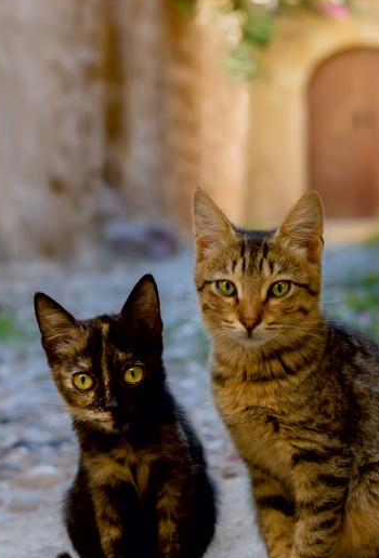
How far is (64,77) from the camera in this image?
9266 mm

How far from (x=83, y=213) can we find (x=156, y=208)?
1.62 m

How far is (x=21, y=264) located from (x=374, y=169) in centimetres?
852

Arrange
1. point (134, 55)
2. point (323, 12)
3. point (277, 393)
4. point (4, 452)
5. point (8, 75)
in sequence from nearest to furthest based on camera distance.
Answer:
point (277, 393) → point (4, 452) → point (8, 75) → point (134, 55) → point (323, 12)

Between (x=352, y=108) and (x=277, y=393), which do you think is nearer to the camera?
(x=277, y=393)

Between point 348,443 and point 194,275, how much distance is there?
72 centimetres

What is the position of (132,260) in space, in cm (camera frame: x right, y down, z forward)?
(-57, -19, 955)

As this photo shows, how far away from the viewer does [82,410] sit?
102 inches

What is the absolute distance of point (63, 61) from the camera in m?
9.21

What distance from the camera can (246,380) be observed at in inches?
105

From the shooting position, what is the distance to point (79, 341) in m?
2.65

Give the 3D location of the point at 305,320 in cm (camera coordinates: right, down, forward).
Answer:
(34, 12, 273)

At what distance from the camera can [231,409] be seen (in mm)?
2655

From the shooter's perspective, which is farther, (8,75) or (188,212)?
(188,212)

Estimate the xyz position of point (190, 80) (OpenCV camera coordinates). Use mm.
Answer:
(9, -2481, 12081)

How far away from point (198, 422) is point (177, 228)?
659 centimetres

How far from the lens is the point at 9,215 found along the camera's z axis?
339 inches

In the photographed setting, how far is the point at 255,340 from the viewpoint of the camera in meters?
2.61

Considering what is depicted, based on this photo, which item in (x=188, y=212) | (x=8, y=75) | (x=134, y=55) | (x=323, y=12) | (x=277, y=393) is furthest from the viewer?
(x=323, y=12)

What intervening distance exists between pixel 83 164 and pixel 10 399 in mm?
4424

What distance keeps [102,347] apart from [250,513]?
120 centimetres

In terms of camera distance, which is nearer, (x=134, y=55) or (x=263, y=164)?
(x=134, y=55)

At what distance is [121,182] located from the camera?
1035 cm
